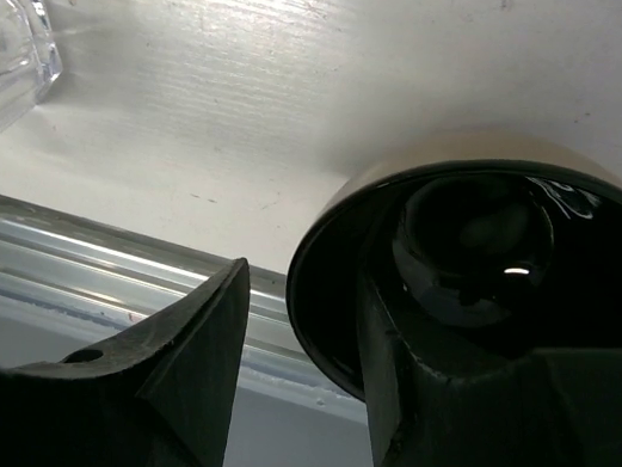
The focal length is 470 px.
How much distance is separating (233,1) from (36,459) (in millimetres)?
145

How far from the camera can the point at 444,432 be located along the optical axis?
2.14 inches

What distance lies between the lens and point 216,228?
0.220m

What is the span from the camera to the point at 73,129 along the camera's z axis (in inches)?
7.99

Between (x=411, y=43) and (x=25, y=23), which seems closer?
(x=411, y=43)

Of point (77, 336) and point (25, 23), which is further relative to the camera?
point (77, 336)

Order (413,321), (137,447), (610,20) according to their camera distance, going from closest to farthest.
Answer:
(137,447), (413,321), (610,20)

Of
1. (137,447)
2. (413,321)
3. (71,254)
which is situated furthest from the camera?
(71,254)

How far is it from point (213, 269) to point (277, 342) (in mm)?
56

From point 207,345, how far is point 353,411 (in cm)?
20.9

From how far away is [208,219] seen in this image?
21.7 centimetres

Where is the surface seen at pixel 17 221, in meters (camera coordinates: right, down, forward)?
(-0.156, -0.006, 0.249)

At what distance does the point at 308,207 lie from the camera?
0.655ft

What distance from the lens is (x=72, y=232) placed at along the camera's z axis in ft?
0.804

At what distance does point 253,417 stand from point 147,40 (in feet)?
0.801

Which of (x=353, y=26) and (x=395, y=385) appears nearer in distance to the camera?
(x=395, y=385)

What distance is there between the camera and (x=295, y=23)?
5.99 inches

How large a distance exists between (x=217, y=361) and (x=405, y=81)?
0.108m

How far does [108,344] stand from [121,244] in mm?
171

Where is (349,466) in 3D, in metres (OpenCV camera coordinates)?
(0.026, 0.160, 0.328)

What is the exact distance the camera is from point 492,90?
15.1cm

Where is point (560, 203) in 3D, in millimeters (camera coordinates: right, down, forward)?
(87, -10, 161)

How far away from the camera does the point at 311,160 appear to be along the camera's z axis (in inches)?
7.27
